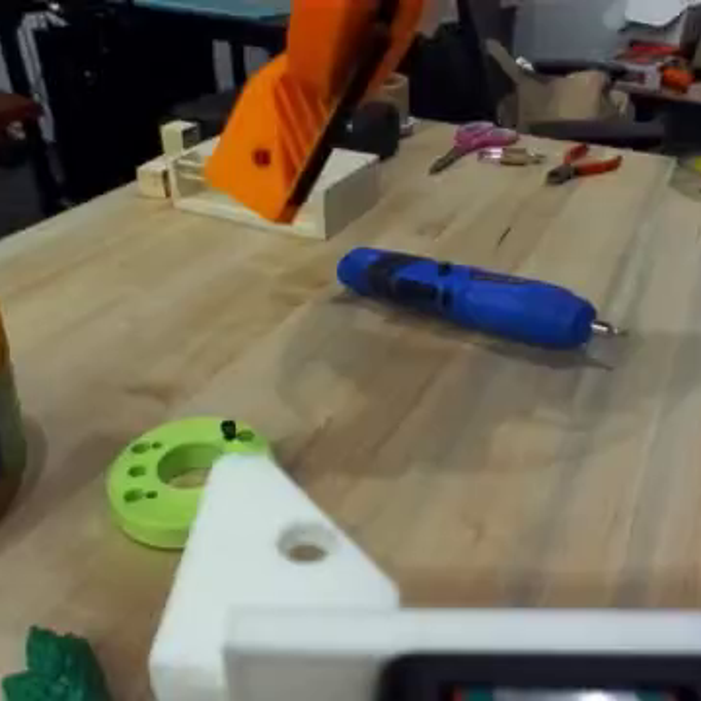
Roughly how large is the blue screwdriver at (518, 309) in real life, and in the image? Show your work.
Actual span ≈ 22.7 cm
Endpoints: (337, 270), (620, 331)
Apparent span = √((620 − 337)² + (331 − 270)²) = 289 px
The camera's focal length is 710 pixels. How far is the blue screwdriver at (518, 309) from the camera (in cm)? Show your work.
Depth = focal length × actual span / apparent span = 710 × 22.7 / 289 = 55.8 cm
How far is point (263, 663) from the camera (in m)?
0.115
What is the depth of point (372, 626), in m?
0.113
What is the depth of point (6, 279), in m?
0.600
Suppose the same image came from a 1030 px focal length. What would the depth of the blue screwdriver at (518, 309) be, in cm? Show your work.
Depth = focal length × actual span / apparent span = 1030 × 22.7 / 289 = 80.9 cm
